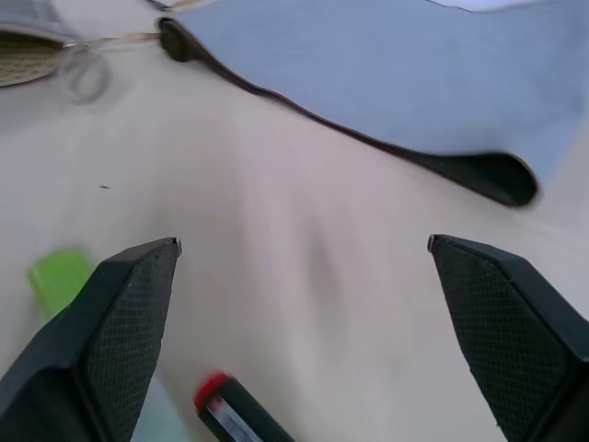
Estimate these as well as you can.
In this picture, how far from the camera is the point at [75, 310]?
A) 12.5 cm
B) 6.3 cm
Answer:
B)
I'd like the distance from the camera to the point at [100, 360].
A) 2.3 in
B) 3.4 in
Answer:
A)
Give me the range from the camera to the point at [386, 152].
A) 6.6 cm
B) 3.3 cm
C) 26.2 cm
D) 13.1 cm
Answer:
C)
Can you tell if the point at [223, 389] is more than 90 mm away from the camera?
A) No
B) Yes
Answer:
B)
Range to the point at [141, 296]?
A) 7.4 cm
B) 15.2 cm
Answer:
A)
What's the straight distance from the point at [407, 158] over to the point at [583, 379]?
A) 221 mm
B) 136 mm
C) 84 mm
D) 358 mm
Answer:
A)
